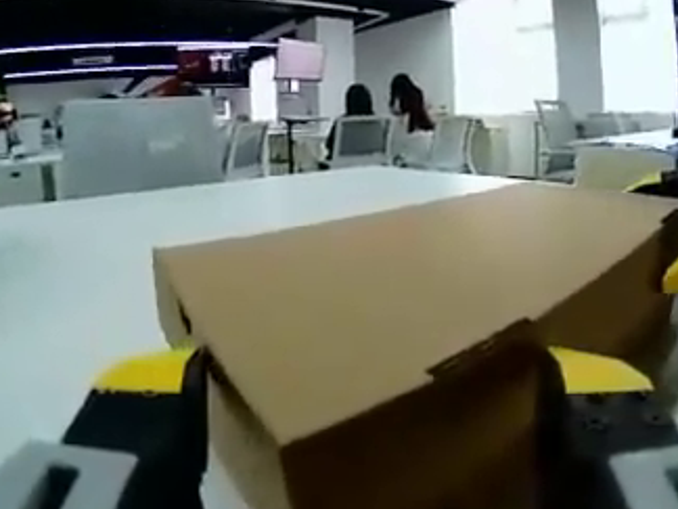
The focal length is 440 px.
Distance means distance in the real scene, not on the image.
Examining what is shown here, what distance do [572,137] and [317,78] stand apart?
223.9 centimetres

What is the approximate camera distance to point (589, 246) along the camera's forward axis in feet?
0.558

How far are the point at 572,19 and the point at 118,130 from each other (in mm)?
4689

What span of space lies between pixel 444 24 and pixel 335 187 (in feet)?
16.304

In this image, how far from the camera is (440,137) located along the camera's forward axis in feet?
9.527

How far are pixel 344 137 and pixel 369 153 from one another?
0.224m

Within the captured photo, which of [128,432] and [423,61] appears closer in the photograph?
[128,432]

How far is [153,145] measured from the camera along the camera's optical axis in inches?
42.40

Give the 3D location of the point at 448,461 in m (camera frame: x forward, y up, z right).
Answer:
(0.111, -0.059, 0.029)

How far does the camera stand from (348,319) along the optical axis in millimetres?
128

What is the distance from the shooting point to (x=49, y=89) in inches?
181.18

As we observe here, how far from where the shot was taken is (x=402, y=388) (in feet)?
0.310

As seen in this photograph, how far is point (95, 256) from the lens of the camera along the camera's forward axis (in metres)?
0.493

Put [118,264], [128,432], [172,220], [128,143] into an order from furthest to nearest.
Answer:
1. [128,143]
2. [172,220]
3. [118,264]
4. [128,432]

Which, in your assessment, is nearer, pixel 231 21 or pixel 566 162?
pixel 566 162

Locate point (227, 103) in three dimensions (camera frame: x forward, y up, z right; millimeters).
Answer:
(3336, 1189, -924)

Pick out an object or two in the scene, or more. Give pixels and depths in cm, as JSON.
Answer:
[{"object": "brown cardboard shoe box", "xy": [438, 285], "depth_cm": 14.6}]

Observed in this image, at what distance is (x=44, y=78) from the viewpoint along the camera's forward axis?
4548mm
